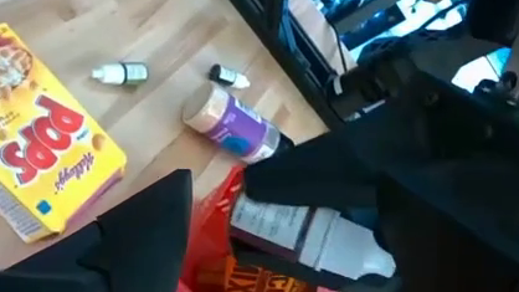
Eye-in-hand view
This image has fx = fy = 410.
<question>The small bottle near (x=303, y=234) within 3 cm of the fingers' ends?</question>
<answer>yes</answer>
